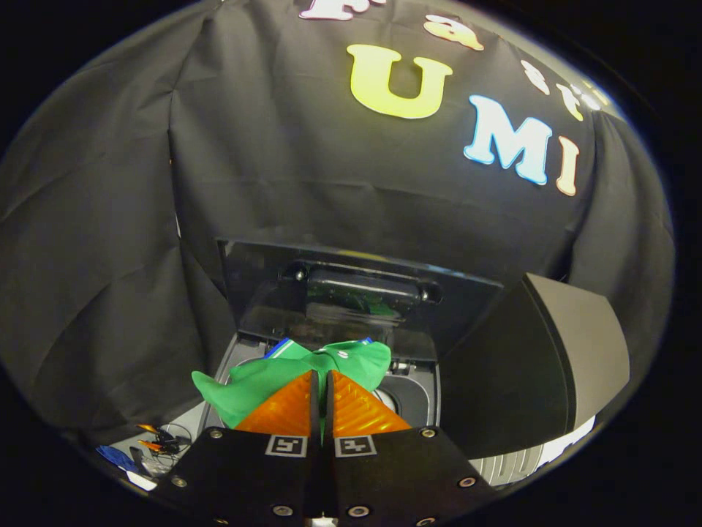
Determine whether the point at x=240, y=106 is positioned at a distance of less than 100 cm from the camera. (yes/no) yes
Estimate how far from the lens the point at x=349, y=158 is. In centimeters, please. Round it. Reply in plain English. From the lens, the point at x=349, y=158 is about 62 cm away.
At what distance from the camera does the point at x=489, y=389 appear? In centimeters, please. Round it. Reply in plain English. From where the picture was taken, the point at x=489, y=389 is about 28 cm away.
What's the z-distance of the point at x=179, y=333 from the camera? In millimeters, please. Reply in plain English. The point at x=179, y=333 sits 597 mm from the camera.
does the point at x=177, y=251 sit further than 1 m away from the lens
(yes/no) no
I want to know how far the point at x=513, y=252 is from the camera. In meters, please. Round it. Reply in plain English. The camera is separated from the point at x=513, y=252 by 0.82 m.
